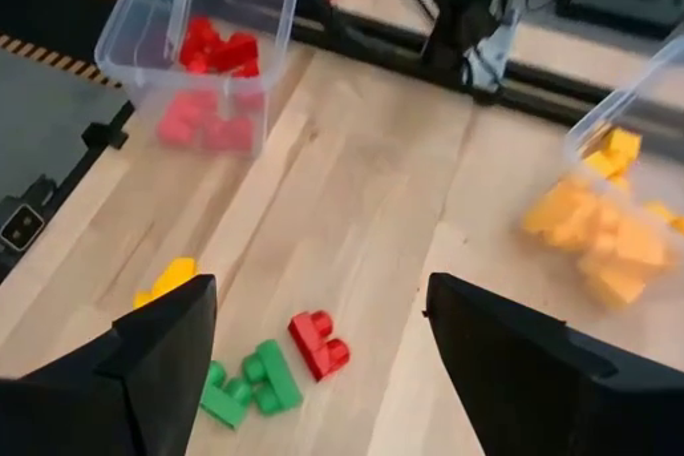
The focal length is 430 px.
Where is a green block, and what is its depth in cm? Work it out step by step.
Position in the image: (264, 364)
Edge pixels: (256, 349), (284, 410)
Size in the image = sqrt((284 - 256)^2 + (410 - 349)^2) = 67 px
Actual size: about 5.9 cm
Distance from the camera = focal length * actual size / size in the image = 430 * 5.9 / 67 = 37.9 cm
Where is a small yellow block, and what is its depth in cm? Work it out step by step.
Position in the image: (179, 270)
Edge pixels: (152, 287), (195, 262)
Size in the image = sqrt((195 - 152)^2 + (287 - 262)^2) = 50 px
Actual size: about 4.9 cm
Distance from the camera = focal length * actual size / size in the image = 430 * 4.9 / 50 = 42.1 cm
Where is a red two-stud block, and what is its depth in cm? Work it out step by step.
Position in the image: (324, 354)
Edge pixels: (303, 312), (335, 371)
Size in the image = sqrt((335 - 303)^2 + (371 - 312)^2) = 67 px
Actual size: about 6.3 cm
Distance from the camera = focal length * actual size / size in the image = 430 * 6.3 / 67 = 40.4 cm
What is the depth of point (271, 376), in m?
0.398
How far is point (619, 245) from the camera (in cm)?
42.8
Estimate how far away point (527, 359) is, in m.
0.070
